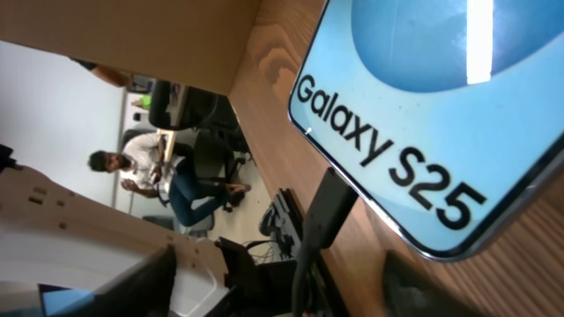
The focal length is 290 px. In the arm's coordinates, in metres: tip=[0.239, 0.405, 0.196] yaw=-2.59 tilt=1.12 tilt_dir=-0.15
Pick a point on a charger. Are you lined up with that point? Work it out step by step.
Charger: pixel (322, 216)
Spot straight below the gripper: (525, 237)
Error right in the picture ~ 0.017 m, after correcting for the viewing angle (in raw pixels, the point is left of the landing spot)
Error up in the picture ~ 0.015 m
Picture right, in the arm's axes = (cos(yaw), sin(yaw)) = (cos(-2.59), sin(-2.59)) = (-0.852, -0.524)
Picture up, in the arm's axes = (-sin(yaw), cos(yaw)) = (0.524, -0.852)
Move = error right * picture right + error up * picture up = 0.017 * (-0.852, -0.524) + 0.015 * (0.524, -0.852) = (-0.007, -0.022) m
Goal = tip + move = (0.239, 0.405) + (-0.007, -0.022) = (0.232, 0.383) m
Distance to move = sqrt((-0.007)**2 + (-0.022)**2) = 0.023 m
Lined up (within 0.02 m)? 0.023 >= 0.02, so no
